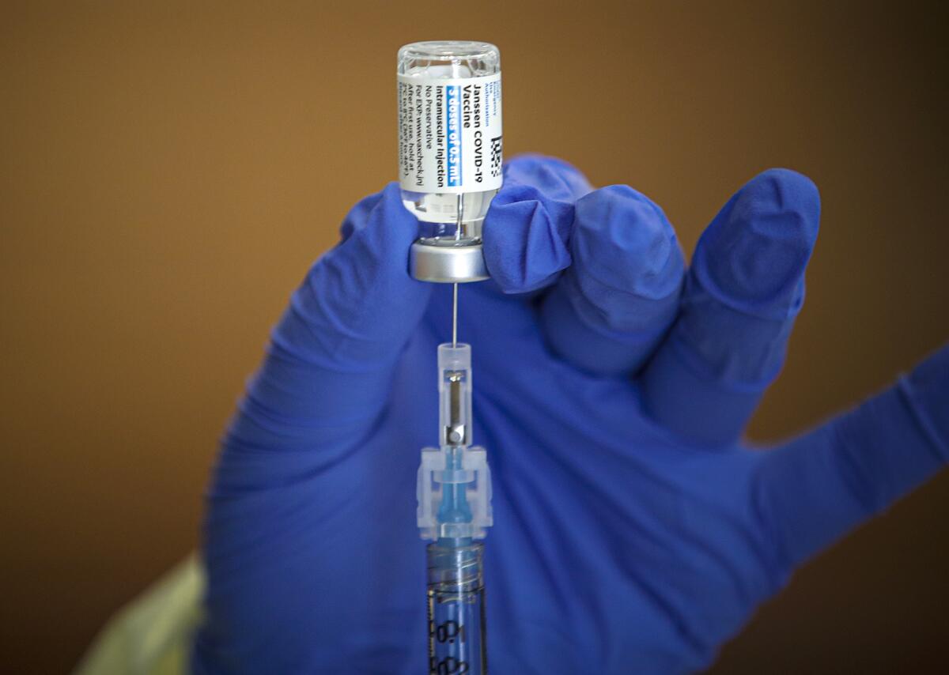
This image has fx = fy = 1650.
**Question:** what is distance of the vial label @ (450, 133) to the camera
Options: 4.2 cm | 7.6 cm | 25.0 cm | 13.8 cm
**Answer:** 25.0 cm

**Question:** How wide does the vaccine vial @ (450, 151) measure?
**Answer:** 1.6 cm

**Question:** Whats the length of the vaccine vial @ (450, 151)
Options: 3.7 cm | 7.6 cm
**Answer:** 3.7 cm

